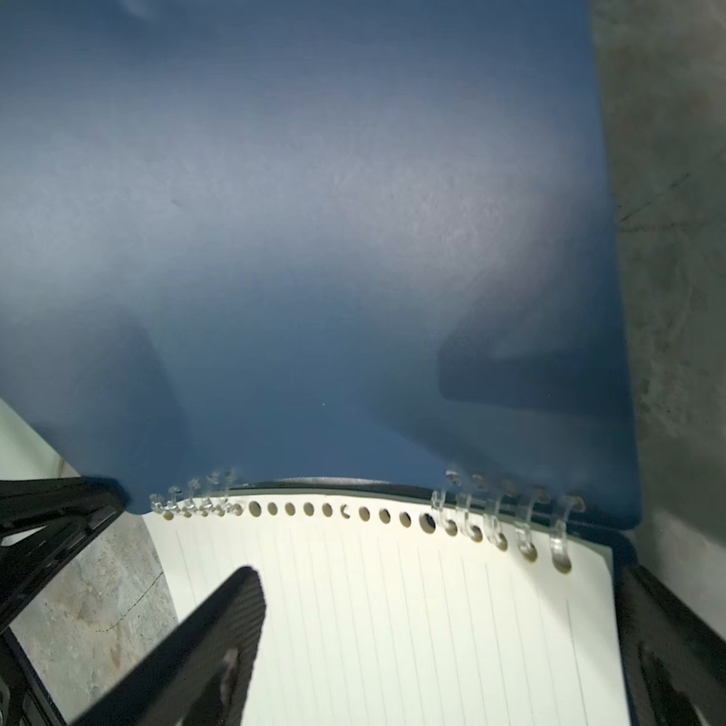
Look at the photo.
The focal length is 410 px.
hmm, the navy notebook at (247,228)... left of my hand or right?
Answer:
left
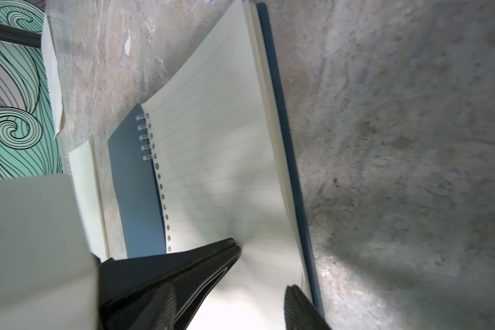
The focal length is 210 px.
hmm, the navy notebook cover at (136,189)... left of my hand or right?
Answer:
left
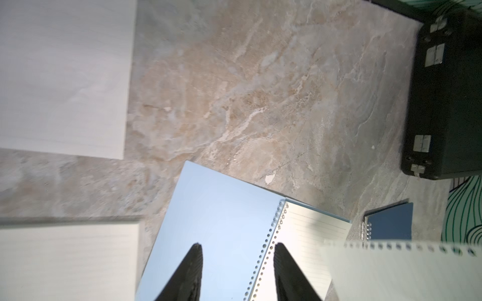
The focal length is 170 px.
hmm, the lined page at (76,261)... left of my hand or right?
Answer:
left
